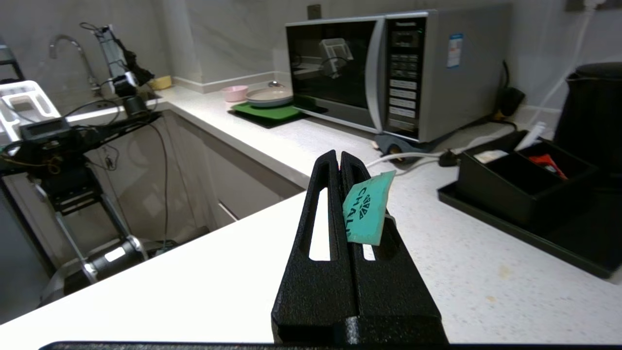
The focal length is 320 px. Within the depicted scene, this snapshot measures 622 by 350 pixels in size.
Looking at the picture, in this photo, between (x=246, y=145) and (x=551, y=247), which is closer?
(x=551, y=247)

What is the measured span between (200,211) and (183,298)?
1416mm

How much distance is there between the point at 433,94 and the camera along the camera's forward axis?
64.7 cm

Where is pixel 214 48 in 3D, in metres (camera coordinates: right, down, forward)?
(-0.454, -0.622, 1.473)

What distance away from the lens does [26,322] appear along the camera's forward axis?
378mm

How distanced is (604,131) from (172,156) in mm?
1560

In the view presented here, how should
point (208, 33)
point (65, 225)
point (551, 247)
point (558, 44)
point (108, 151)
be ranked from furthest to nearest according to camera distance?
point (208, 33) → point (108, 151) → point (65, 225) → point (558, 44) → point (551, 247)

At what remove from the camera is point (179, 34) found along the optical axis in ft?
5.013

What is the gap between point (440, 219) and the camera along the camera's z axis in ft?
1.618

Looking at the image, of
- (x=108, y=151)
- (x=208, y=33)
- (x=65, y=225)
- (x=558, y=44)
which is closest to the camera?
(x=558, y=44)

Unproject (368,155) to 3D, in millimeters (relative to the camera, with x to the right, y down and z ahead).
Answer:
(129, -59, 721)

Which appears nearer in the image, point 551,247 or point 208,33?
point 551,247

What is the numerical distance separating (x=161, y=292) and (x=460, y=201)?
455 millimetres

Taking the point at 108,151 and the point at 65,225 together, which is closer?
the point at 65,225

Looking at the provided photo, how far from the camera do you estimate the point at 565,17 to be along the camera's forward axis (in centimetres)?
68.7

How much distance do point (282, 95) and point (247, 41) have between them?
1.887 ft

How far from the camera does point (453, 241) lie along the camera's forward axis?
1.470ft

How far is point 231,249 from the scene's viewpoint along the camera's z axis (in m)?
0.473

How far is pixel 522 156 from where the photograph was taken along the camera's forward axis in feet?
1.592

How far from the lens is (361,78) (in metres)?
0.748

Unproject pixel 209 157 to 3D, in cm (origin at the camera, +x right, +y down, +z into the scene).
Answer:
(-41.0, -9.6, 127.4)

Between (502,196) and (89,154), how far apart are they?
136.8 cm

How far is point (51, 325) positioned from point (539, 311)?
1.819 ft
